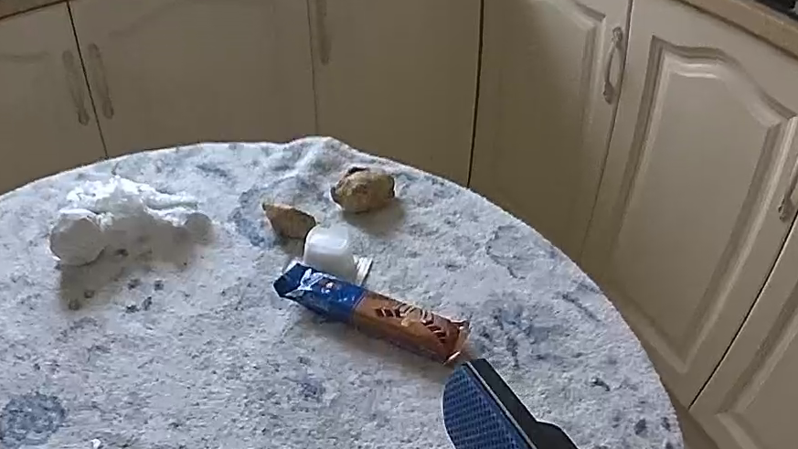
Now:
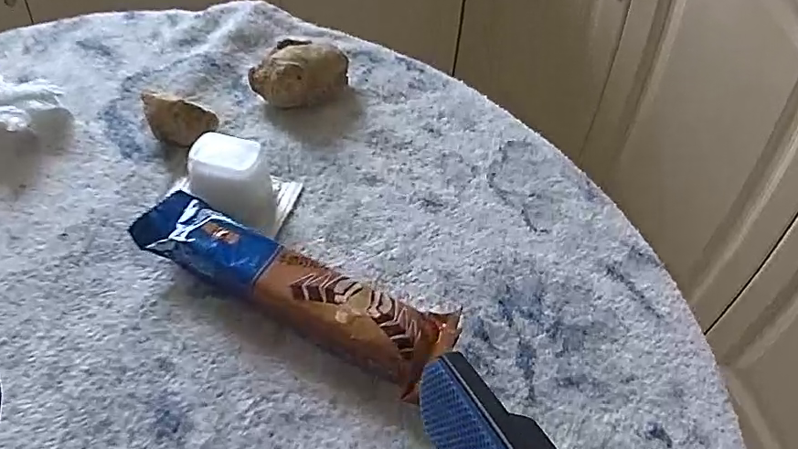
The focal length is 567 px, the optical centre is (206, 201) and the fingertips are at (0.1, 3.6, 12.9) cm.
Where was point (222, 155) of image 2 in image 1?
[326, 240]
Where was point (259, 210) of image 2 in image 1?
[350, 272]
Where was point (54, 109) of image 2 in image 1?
[195, 213]
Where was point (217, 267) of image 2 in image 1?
[330, 303]
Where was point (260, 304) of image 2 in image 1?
[357, 323]
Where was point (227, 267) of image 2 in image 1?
[336, 303]
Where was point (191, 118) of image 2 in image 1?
[300, 219]
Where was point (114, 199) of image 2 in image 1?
[253, 271]
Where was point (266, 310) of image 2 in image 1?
[360, 327]
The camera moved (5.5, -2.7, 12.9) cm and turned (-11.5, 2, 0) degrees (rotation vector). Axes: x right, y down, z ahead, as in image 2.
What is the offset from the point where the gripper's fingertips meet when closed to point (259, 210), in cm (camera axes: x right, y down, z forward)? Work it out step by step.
In image 1: (350, 272)
Lens distortion: too large to triangulate
Depth by eye ~ 20.7 cm
Right of the camera = (x - centre x) * depth / focal length = (259 - 206) * 20.7 / 567 = 1.9 cm
Down from the camera = (y - centre y) * depth / focal length = (210 - 201) * 20.7 / 567 = 0.3 cm
From the fingertips = (right, down, depth) - fingertips = (1.9, 0.3, 20.7) - (0.1, 3.6, 12.9) = (1.8, -3.3, 7.8) cm
Between the fingers? no
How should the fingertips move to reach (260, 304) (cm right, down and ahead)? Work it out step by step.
In image 1: (357, 323)
Lens distortion: small
Corrected for the turn = (357, 323) rotated by (11.5, -2, 0) degrees = (333, 207)
Parallax in y = 207 - 304 = -97 px
Pixels from centre = 207 - 201 = 6 px
Depth = (focal length * move down - pixels from centre * move ahead) / parallax = (567 * (-2.7) - 6 * 12.9) / (-97) = (-1530.9 - 77.4) / (-97) = -1608.3 / (-97) = 16.6 cm
Right of the camera = (x - centre x) * depth / focal length = (260 - 206) * 16.6 / 567 = 1.6 cm
Down from the camera = (y - centre y) * depth / focal length = (304 - 201) * 16.6 / 567 = 3.0 cm
From the fingertips = (right, down, depth) - fingertips = (1.6, 3.0, 16.6) - (0.1, 3.6, 12.9) = (1.5, -0.6, 3.7) cm
Between the fingers? no
